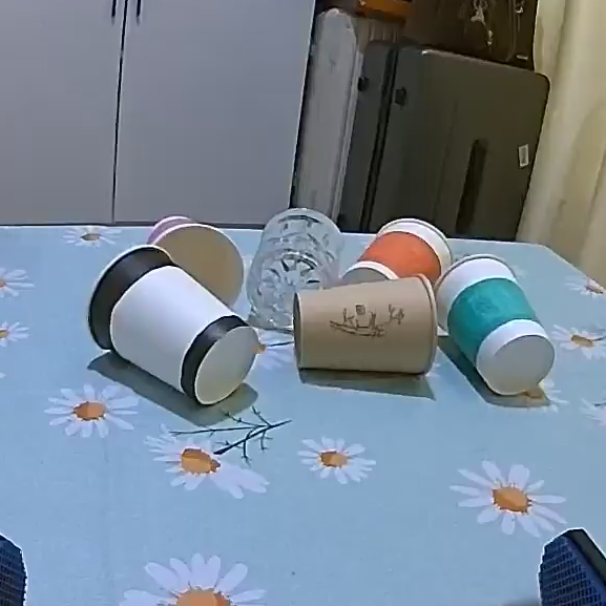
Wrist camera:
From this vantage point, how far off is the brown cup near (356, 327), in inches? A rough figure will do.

Somewhere near 16 inches.

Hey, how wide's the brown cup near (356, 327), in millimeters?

Around 58 millimeters across.

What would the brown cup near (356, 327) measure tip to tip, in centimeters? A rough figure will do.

Approximately 9 centimeters.

